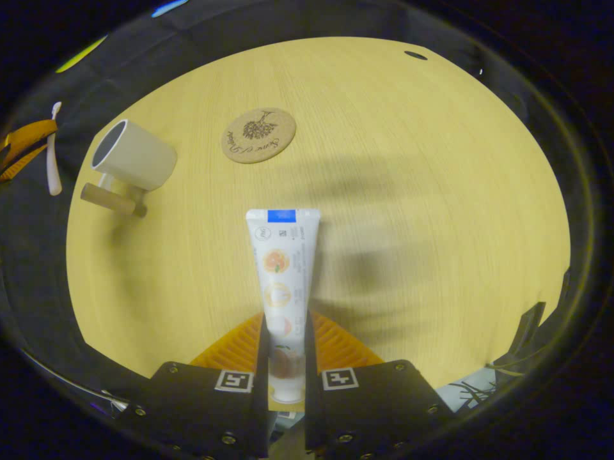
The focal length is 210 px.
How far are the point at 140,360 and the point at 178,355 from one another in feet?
0.413

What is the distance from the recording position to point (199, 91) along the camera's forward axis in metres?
0.278

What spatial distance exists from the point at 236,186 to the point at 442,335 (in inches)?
10.77

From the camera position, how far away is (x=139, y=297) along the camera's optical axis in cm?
20.0

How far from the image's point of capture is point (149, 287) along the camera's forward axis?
20.0cm

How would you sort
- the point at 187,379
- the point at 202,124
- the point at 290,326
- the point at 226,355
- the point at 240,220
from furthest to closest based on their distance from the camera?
the point at 202,124 > the point at 240,220 > the point at 290,326 > the point at 226,355 > the point at 187,379

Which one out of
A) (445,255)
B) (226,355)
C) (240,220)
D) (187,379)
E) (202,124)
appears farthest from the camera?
(202,124)

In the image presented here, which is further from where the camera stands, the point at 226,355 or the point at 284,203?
the point at 284,203

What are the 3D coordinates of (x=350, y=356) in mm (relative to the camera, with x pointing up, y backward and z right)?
(-73, -85, 25)

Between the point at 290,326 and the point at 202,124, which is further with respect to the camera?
the point at 202,124

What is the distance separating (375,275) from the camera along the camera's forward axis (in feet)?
0.542

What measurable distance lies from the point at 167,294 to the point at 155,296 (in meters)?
0.028

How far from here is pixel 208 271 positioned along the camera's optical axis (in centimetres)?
19.0

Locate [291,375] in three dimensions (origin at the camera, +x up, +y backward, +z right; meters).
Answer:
(-0.123, -0.116, -0.008)

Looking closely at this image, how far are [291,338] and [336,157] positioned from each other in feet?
0.605

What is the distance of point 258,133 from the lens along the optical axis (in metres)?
0.214

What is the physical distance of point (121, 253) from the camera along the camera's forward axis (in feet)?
0.726

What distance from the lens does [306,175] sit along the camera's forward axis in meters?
0.195

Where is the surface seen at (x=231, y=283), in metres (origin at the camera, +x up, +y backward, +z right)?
(-0.059, -0.184, -0.072)

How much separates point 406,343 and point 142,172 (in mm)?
362

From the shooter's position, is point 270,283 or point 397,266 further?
point 397,266

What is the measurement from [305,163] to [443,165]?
151 millimetres

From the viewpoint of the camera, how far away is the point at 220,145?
0.224m
